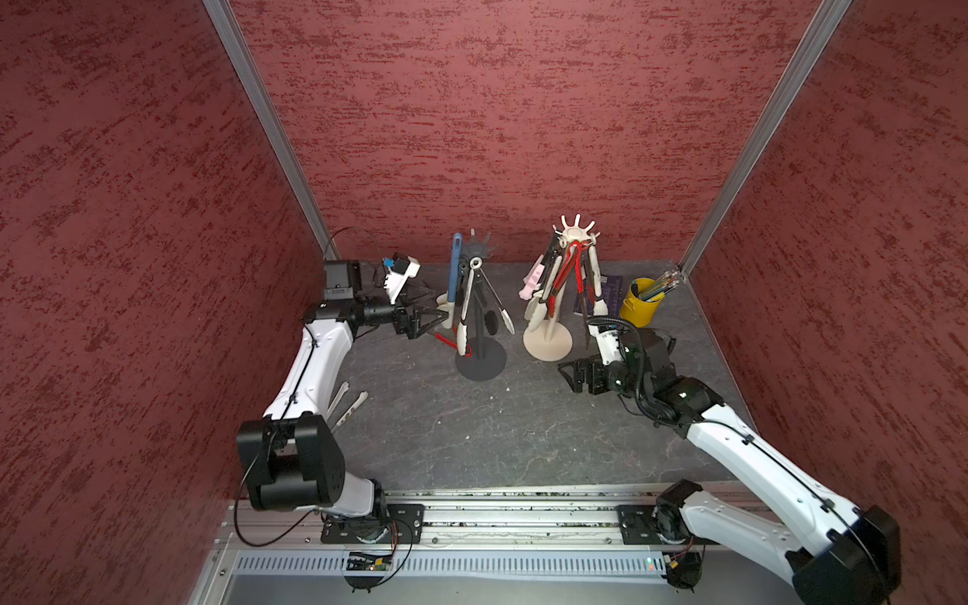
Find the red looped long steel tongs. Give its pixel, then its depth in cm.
(581, 247), 72.3 cm
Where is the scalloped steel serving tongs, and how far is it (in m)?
(537, 307), 0.822 m
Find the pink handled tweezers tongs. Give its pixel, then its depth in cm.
(531, 282), 80.0 cm
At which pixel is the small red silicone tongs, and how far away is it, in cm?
(577, 245), 70.4 cm
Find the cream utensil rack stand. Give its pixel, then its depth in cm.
(547, 341), 103.8 cm
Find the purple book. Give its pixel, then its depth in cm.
(612, 288), 116.0 cm
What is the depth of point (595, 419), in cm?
90.6
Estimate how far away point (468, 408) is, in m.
0.92
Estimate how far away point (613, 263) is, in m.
1.25
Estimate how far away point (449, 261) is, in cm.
71.0
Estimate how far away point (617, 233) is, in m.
1.16
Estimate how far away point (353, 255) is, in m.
1.24
